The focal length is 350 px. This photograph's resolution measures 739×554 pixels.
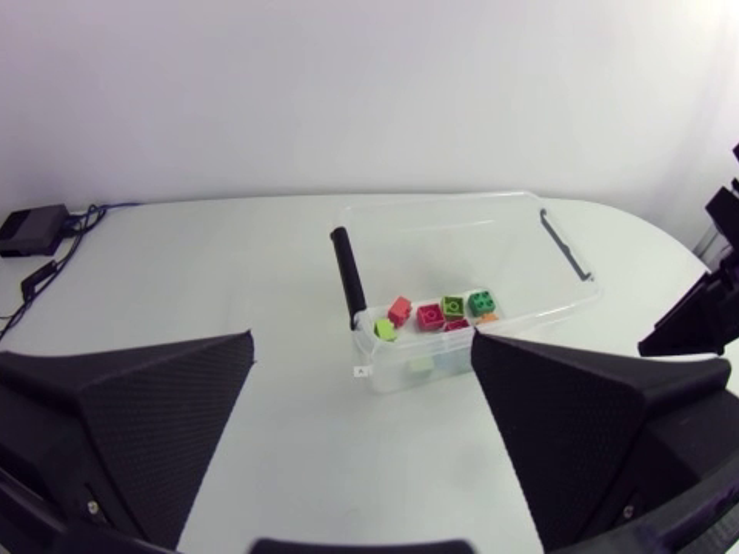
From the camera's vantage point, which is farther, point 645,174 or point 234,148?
point 645,174

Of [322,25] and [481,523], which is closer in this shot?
[481,523]

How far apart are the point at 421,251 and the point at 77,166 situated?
2.410 ft

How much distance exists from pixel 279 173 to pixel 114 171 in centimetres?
37.0

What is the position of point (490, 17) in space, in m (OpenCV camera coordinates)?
(0.203, -0.418, 0.429)

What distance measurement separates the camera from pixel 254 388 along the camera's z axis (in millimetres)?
424

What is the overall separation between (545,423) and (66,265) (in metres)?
0.795

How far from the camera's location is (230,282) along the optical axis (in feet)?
1.737

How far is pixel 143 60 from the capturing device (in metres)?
0.412

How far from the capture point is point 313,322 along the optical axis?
0.496m

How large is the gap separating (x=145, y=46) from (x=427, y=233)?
54.7cm

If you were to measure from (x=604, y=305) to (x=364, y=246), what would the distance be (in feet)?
1.537

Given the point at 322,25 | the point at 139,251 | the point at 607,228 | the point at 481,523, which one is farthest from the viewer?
the point at 607,228

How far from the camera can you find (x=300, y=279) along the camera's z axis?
0.544m

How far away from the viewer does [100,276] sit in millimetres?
510

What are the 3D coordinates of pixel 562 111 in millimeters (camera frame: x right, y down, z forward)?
(399, -329, 576)

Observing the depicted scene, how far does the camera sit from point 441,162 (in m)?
0.658

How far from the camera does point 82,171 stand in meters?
0.546

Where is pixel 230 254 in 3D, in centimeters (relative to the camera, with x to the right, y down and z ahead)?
(-24.0, -3.6, 56.7)

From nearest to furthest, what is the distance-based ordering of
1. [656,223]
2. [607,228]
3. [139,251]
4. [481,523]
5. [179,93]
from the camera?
[481,523] → [179,93] → [139,251] → [607,228] → [656,223]

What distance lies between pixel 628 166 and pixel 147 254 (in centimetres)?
112.4

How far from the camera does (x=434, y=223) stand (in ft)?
1.390

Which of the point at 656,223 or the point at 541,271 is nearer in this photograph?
the point at 541,271
